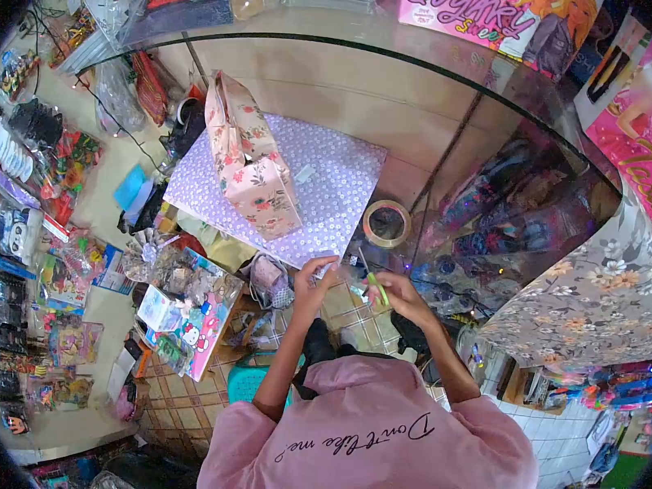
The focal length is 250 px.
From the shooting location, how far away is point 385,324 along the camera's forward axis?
4.697ft

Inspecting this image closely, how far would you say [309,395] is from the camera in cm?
37.3

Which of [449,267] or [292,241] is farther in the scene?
[449,267]

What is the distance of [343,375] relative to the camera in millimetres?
443

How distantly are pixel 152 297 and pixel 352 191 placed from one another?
2.874 ft

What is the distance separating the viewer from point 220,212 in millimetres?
529

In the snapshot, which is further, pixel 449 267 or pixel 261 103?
pixel 449 267

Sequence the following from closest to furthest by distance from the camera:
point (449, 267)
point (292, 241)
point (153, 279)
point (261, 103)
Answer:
point (292, 241)
point (261, 103)
point (449, 267)
point (153, 279)

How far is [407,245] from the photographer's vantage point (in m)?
0.730

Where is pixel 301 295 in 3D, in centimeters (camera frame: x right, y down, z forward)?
(-4.2, 8.7, 42.0)

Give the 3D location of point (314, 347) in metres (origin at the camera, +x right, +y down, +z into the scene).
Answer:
(-0.070, 0.599, 1.369)

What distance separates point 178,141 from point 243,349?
3.896 ft

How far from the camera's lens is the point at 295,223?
477mm

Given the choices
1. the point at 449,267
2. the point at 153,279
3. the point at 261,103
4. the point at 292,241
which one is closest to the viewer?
the point at 292,241

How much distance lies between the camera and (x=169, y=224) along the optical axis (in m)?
1.012

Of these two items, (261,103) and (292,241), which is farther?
(261,103)

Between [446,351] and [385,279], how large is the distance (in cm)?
17.4

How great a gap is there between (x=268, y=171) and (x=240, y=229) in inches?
10.03

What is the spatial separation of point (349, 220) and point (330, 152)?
6.84 inches

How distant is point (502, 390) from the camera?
1191mm

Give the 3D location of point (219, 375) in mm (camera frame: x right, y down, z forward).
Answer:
(-698, 853, 1361)

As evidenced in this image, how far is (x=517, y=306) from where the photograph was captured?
0.250 meters

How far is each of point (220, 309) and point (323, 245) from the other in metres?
0.685
